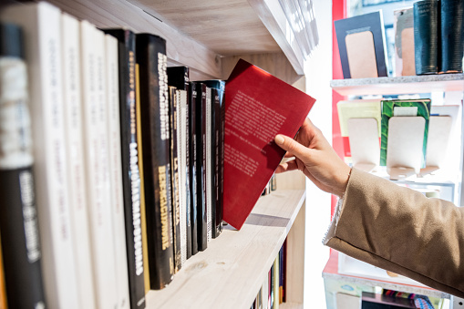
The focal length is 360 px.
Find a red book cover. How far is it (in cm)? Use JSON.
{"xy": [256, 134], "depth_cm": 48.3}
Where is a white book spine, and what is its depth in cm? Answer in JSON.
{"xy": [181, 167], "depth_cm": 37.5}
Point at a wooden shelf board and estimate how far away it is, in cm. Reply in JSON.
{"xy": [371, 282], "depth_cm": 94.7}
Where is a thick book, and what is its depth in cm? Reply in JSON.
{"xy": [157, 158], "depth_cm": 32.1}
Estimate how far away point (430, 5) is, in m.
0.812
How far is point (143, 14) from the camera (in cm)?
46.9
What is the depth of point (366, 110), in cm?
95.1
